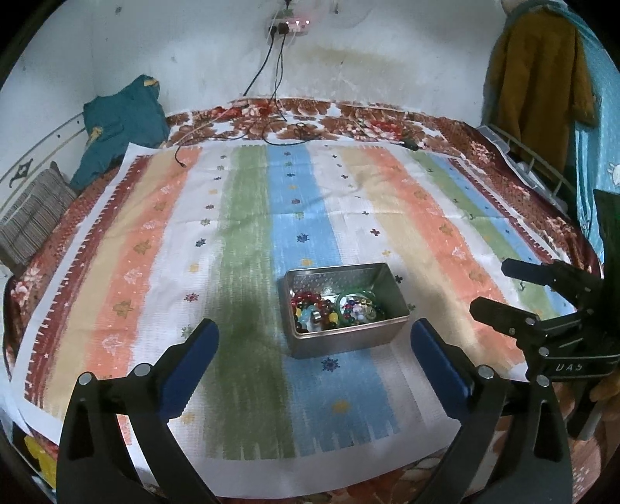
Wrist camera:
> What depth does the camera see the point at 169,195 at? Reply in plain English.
Seen from the camera, the point at 169,195 lies at a depth of 48 centimeters.
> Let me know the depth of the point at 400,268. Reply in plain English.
In camera coordinates, the point at 400,268 has a depth of 39 centimeters.
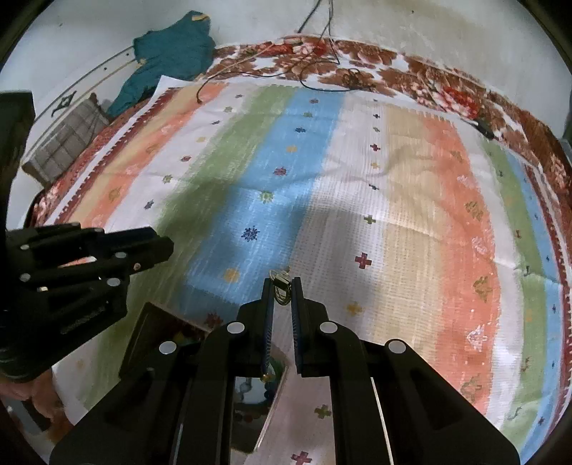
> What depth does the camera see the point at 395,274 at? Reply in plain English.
Seen from the camera, the point at 395,274 lies at a depth of 23 centimeters.
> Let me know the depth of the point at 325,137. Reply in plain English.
In camera coordinates, the point at 325,137 has a depth of 36 centimeters.
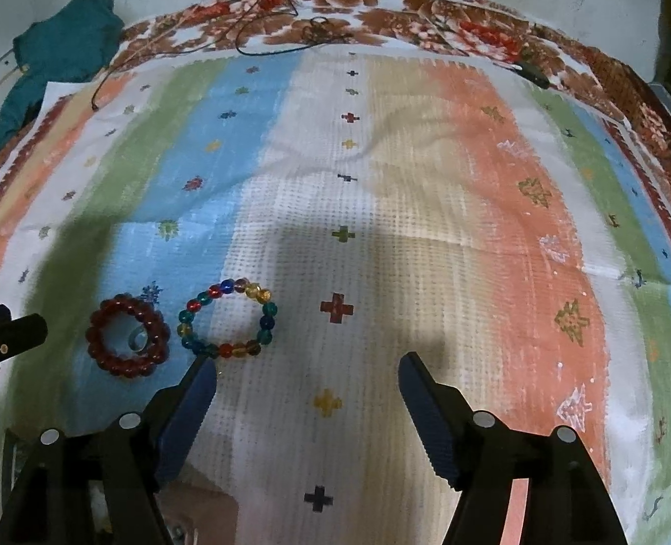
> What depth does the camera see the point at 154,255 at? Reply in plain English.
Seen from the camera, the point at 154,255 lies at a depth of 21 centimeters.
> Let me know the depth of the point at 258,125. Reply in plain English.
In camera coordinates, the point at 258,125 has a depth of 29 centimeters.
